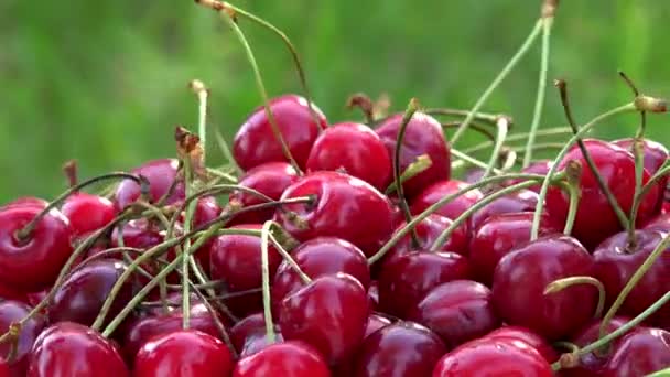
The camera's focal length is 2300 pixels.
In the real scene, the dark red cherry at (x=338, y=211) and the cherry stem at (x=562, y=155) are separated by 4.9 cm, point to point.
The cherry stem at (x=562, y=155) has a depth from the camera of 48.3 cm.
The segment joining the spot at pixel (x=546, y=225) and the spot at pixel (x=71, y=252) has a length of 10.6 cm.
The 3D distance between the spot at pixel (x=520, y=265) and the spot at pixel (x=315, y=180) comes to 5.8 cm.
